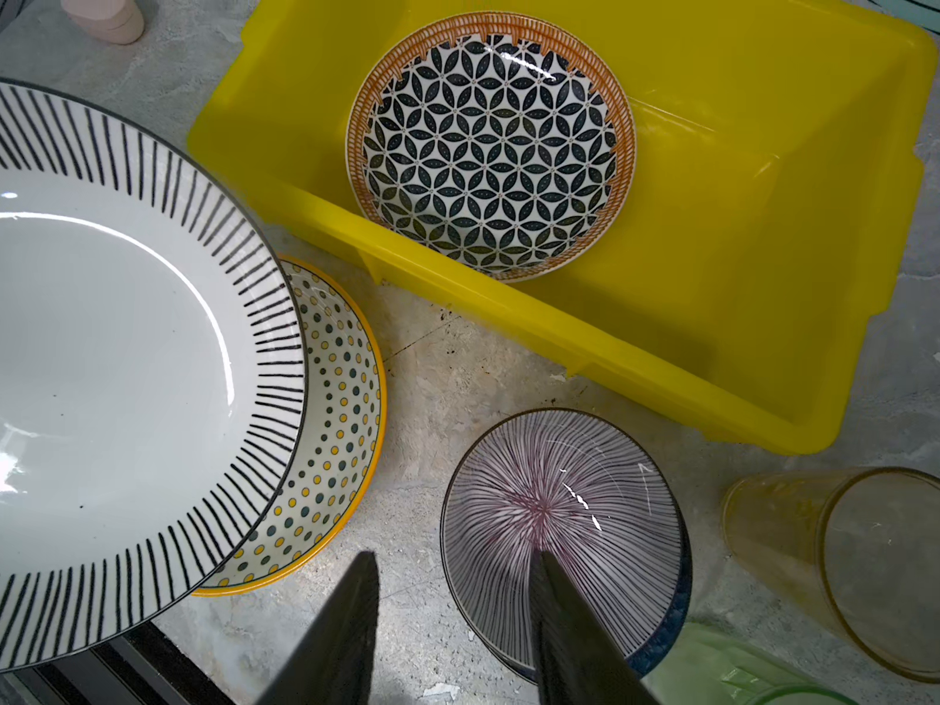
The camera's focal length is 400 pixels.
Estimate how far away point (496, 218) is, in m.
0.298
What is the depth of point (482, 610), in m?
0.191
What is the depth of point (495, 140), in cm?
31.0
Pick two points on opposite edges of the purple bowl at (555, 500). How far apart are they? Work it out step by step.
Actual size ≈ 11.3 cm
Edge pixels: (443, 566), (677, 511)
Size in pixels = sqrt((677 - 443)^2 + (566 - 511)^2) = 240 px
